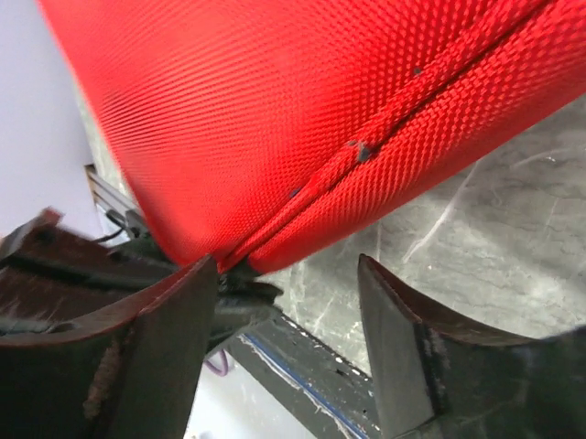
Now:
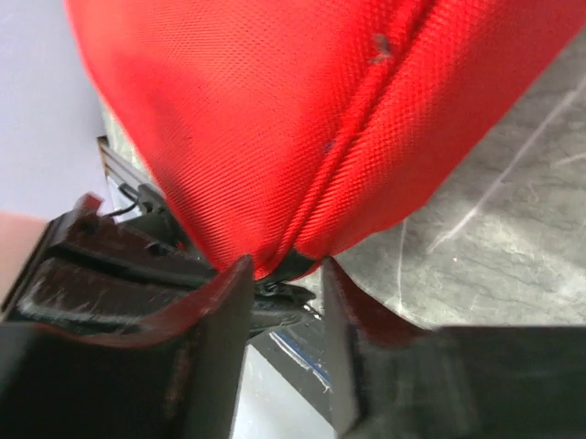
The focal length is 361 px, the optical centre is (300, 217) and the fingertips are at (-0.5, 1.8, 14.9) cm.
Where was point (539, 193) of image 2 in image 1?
[502, 195]
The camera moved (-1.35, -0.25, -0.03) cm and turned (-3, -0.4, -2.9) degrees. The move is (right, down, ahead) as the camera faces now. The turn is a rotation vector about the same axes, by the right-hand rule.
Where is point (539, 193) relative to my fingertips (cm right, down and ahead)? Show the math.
In image 1: (502, 195)
Lens distortion: small
Without the rotation = (502, 195) rotated by (3, 0.4, 2.9) degrees = (507, 186)
Shift in x = 507 - 539 = -32 px
Pixels from centre = 507 - 300 = 207 px
Depth = (focal length * move right - pixels from centre * move ahead) / shift = (361 * (-1.35) - 207 * (-0.03)) / (-32) = (-487.35 - (-6.21)) / (-32) = -481.14 / (-32) = 15.0 cm
Right of the camera ≈ 10.1 cm
Down from the camera ≈ -1.0 cm
Offset = (right, down, depth) - fingertips = (10.1, -1.0, 15.0) - (-0.5, 1.8, 14.9) = (10.6, -2.8, 0.1) cm
Between the fingers? no
